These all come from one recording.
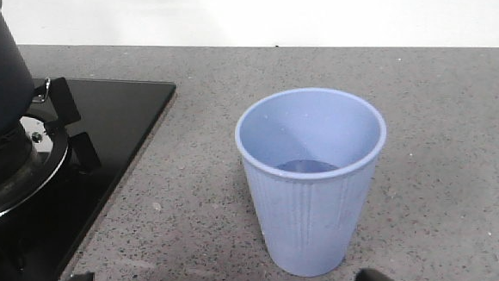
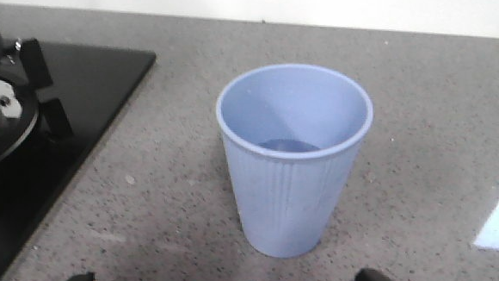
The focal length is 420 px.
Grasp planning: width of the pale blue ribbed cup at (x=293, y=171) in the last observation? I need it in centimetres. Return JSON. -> {"value_cm": 7.8}
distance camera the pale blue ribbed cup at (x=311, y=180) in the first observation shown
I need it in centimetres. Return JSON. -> {"value_cm": 20.9}
